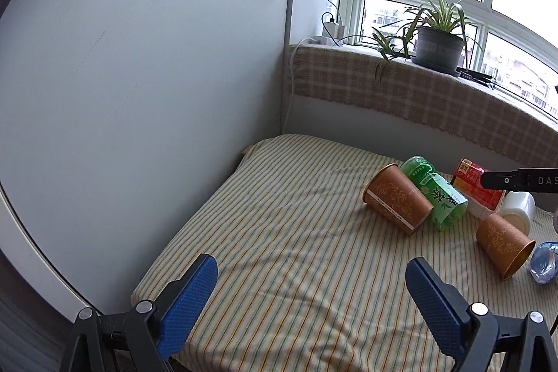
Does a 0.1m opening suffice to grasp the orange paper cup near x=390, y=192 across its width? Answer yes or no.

Yes.

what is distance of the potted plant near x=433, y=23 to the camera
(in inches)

~17.1in.

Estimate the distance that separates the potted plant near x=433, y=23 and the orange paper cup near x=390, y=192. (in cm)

~50.7cm.

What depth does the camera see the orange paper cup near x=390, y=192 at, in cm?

~29.2cm.

